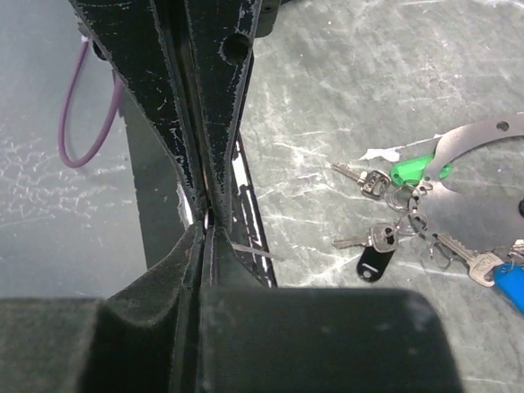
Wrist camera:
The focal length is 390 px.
**Question:** How far is the small silver metal key at pixel [373, 181] from where the fingertips are, in metres?
**Answer:** 0.243

**Question:** How far is the green-tagged key at pixel [407, 170] from where the fingertips are, in metres?
**Answer:** 0.256

**Question:** How far is the blue-tagged key at pixel [516, 284] from where the fingertips are, in metres?
**Answer:** 0.272

